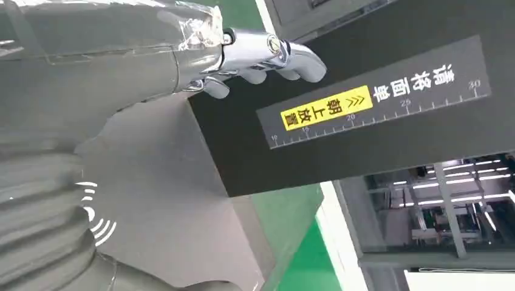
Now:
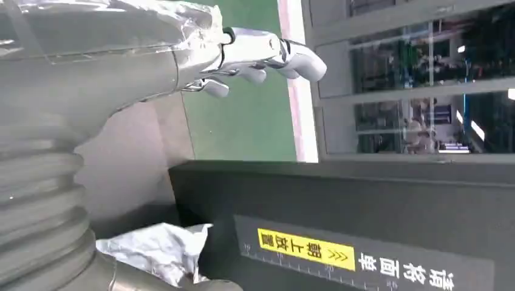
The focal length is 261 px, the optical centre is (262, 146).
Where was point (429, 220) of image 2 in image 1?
[420, 25]
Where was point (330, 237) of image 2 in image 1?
[345, 85]
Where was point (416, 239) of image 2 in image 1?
[414, 48]
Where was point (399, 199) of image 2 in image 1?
[393, 19]
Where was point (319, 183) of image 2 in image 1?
[325, 39]
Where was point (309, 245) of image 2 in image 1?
[329, 104]
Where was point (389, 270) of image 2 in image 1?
[401, 90]
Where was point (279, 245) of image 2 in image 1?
[302, 119]
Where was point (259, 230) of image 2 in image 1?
[282, 113]
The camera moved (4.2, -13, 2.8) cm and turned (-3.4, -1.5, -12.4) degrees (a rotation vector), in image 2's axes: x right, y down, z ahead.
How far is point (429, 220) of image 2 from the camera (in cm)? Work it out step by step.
In image 1: (420, 25)
Lens distortion: small
Corrected for the turn = (420, 25) rotated by (3.4, 1.5, 12.4) degrees = (459, 43)
Disparity in y = 43 - 220 = -177 px
Pixels from centre = 43 - 146 = -103 px
Depth = (focal length * move down - pixels from centre * move ahead) / disparity = (261 * (-13) - (-103) * 2.8) / (-177) = (-3393 - (-288.4)) / (-177) = -3104.6 / (-177) = 17.5 cm
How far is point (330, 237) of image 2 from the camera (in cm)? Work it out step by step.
In image 1: (345, 85)
Lens distortion: small
Corrected for the turn = (345, 85) rotated by (3.4, 1.5, 12.4) degrees = (367, 88)
Disparity in y = 88 - 237 = -149 px
Pixels from centre = 88 - 146 = -58 px
Depth = (focal length * move down - pixels from centre * move ahead) / disparity = (261 * (-13) - (-58) * 2.8) / (-149) = (-3393 - (-162.4)) / (-149) = -3230.6 / (-149) = 21.7 cm
